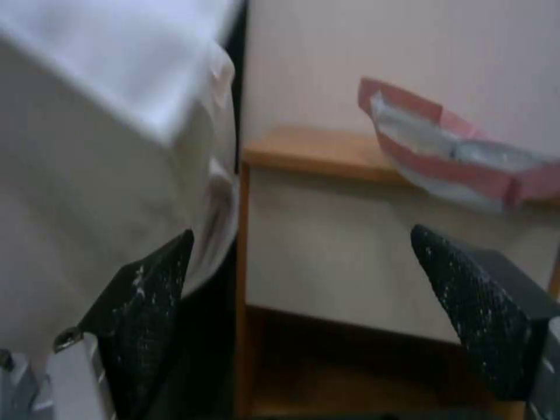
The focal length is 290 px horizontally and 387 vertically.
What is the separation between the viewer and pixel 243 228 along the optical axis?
383mm

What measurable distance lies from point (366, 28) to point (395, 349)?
0.56 meters

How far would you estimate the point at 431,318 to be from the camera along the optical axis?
375 mm

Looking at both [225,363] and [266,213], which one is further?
[225,363]

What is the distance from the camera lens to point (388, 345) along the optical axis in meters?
0.70

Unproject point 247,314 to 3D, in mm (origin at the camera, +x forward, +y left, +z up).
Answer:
(431, 51, -114)

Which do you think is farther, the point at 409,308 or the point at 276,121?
the point at 276,121

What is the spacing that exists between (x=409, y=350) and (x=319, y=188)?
515 millimetres

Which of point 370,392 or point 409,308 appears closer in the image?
point 409,308

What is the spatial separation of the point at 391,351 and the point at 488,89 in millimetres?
488

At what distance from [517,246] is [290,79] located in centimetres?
47.5

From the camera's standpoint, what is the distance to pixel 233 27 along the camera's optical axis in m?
0.59

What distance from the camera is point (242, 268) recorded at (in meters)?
0.40

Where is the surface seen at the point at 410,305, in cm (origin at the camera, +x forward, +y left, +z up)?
(37.5, -17.1, -9.1)

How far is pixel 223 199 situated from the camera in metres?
0.50

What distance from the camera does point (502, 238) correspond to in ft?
1.11

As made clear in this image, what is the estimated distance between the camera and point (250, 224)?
1.244 feet
